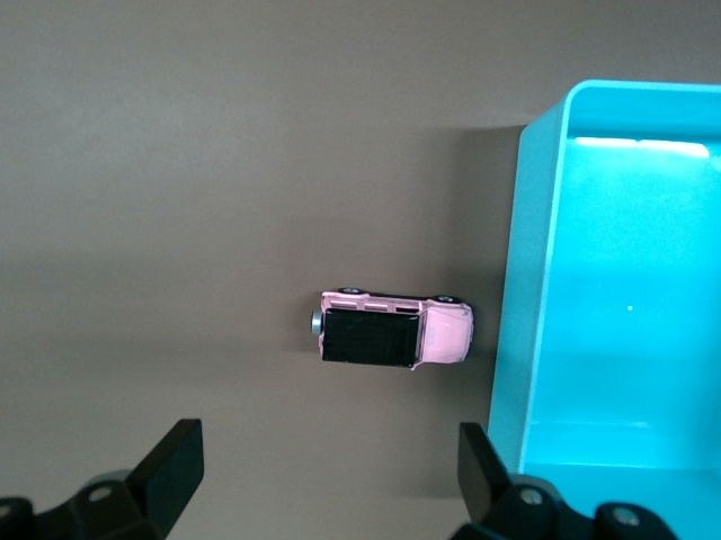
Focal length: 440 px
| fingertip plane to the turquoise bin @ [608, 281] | 206 mm. |
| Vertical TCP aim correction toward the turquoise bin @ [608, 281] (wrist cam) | Up. |
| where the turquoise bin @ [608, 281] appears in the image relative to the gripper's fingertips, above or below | Above. |
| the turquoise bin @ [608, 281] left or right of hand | Right. |
